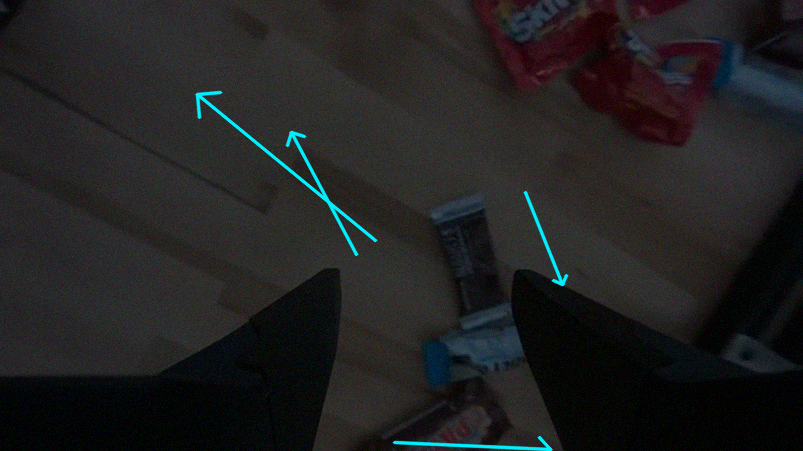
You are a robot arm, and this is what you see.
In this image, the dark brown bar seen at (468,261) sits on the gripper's right.
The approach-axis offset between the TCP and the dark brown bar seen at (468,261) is 0.115m.
